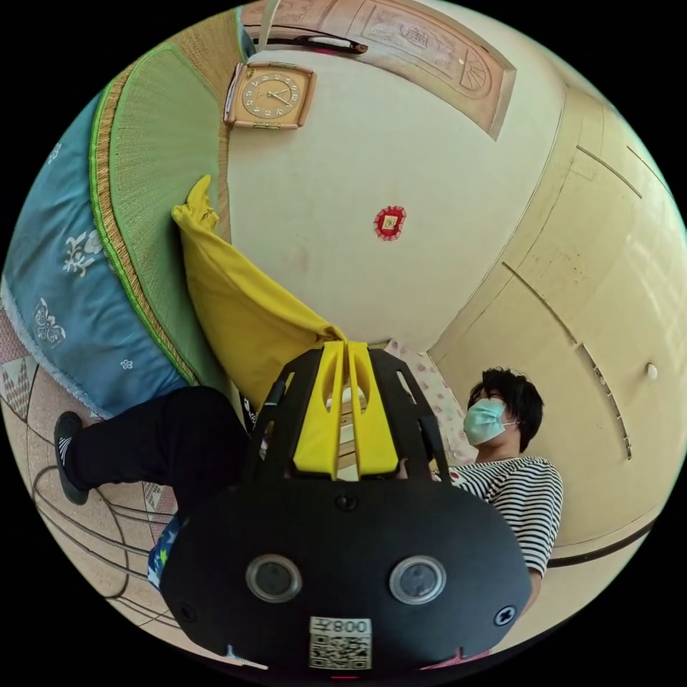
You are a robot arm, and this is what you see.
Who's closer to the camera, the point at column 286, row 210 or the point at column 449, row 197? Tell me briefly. The point at column 286, row 210, it seems.
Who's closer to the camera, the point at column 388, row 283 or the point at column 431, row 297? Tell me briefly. The point at column 388, row 283, it seems.
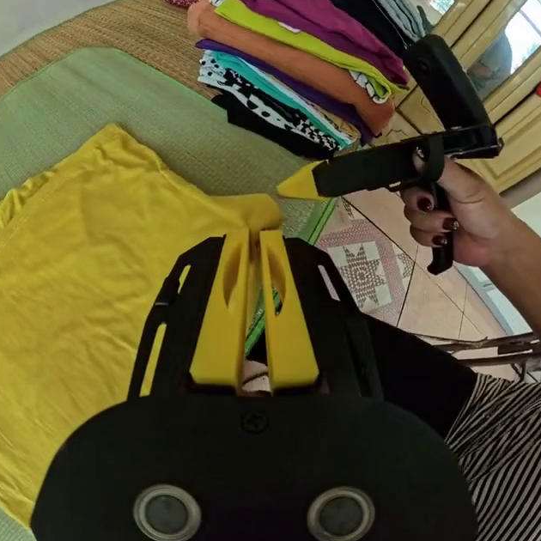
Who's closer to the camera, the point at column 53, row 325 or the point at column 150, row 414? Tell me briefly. The point at column 150, row 414, it seems.
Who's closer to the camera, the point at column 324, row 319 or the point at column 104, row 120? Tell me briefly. The point at column 324, row 319, it seems.
